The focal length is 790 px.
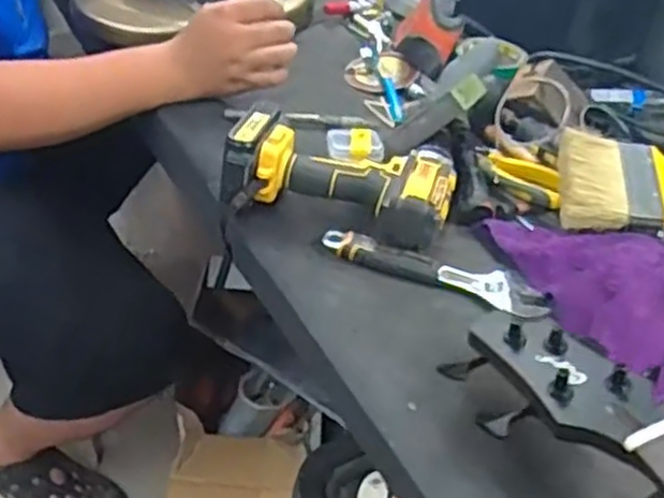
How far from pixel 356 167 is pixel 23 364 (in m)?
0.57

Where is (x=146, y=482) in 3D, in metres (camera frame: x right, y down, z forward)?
(-0.323, 0.406, 1.369)

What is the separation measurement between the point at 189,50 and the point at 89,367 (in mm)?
429

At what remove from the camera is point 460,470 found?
540 mm

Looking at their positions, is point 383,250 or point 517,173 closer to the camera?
point 383,250

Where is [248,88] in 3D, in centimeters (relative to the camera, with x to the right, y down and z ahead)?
(-9.6, -18.3, 89.9)

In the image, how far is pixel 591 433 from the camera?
490 mm

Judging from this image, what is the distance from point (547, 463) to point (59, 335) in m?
0.68

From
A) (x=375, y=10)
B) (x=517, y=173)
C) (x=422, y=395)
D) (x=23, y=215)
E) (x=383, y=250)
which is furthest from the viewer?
(x=375, y=10)

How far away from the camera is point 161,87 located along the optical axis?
88.1 centimetres

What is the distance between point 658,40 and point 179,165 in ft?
1.94

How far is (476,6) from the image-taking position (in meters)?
1.10

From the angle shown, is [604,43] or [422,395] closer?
[422,395]

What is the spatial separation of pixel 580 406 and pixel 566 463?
0.05 m

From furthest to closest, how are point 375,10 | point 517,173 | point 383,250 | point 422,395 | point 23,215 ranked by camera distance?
point 375,10 > point 23,215 > point 517,173 > point 383,250 > point 422,395

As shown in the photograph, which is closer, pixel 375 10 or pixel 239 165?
pixel 239 165

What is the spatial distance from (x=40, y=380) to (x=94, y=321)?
0.12 meters

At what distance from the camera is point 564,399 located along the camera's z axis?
0.51 m

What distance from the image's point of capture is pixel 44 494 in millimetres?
1266

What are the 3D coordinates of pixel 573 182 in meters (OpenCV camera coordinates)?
(0.225, -0.061, 0.734)

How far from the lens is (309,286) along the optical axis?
2.215ft

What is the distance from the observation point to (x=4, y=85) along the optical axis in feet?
2.80

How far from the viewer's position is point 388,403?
0.59 meters
